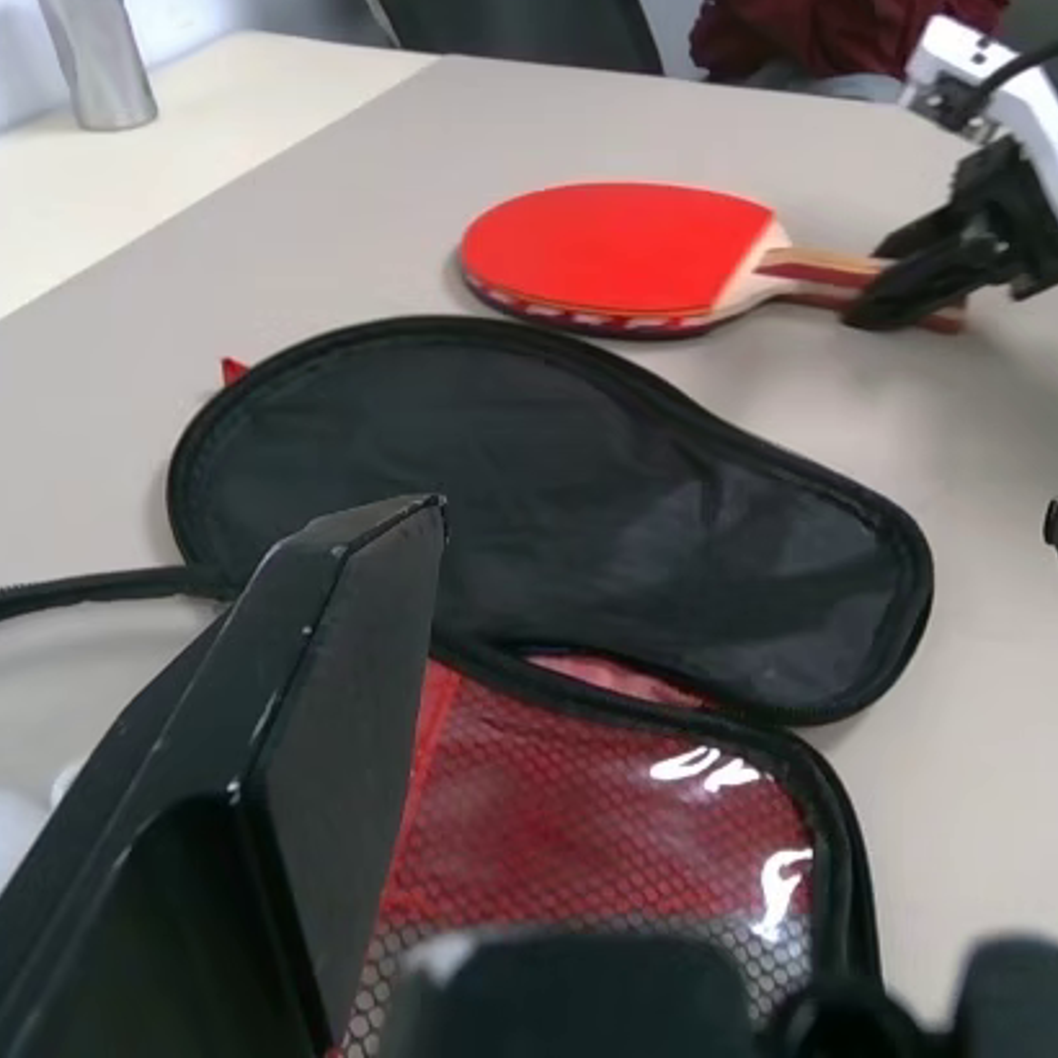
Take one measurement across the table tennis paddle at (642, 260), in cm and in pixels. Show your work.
Actual size: about 20.5 cm
Edges: (460, 260), (876, 260)
Size in pixels = 876 - 460 = 416 px
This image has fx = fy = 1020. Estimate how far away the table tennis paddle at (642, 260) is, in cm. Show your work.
Distance from the camera = focal length * actual size / size in pixels = 1020 * 20.5 / 416 = 50.3 cm
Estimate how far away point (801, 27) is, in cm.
113.1
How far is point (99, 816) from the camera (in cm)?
5.9
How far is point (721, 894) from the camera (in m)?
0.234
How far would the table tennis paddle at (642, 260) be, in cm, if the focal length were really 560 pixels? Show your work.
Distance from the camera = focal length * actual size / size in pixels = 560 * 20.5 / 416 = 27.6 cm
